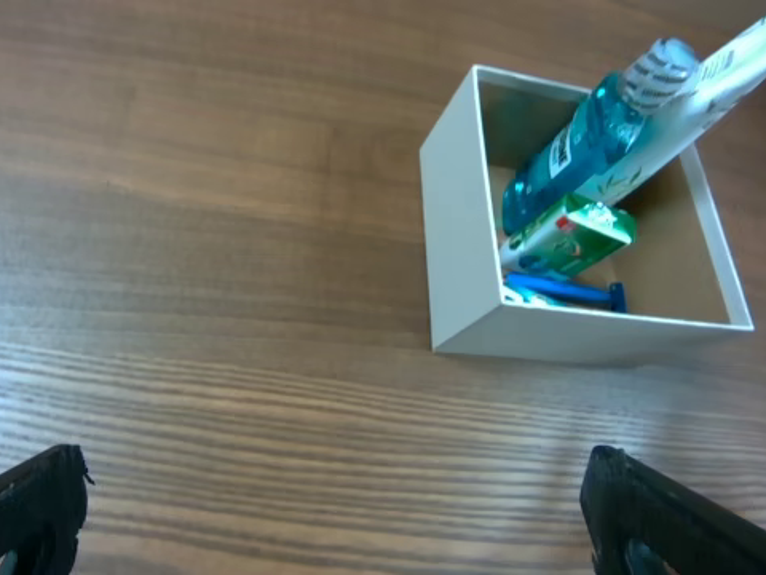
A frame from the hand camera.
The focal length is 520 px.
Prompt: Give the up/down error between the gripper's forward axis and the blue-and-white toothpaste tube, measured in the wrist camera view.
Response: Move 63 millimetres up.

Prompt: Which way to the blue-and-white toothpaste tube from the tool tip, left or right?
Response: Easy: right.

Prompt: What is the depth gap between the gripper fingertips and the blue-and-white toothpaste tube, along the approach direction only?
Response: 260 millimetres from the fingertips.

